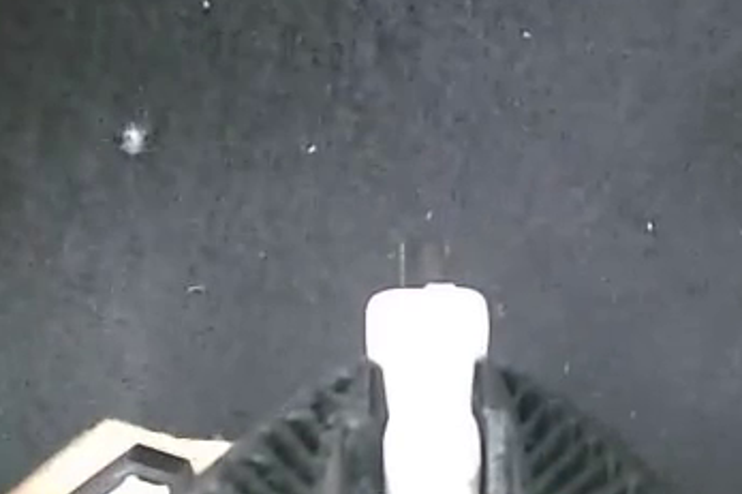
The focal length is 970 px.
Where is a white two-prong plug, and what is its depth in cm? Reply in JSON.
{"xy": [428, 409], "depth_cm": 12.4}
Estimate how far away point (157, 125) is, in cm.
19.2
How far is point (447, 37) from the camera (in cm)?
18.4
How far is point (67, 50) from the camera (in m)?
0.19
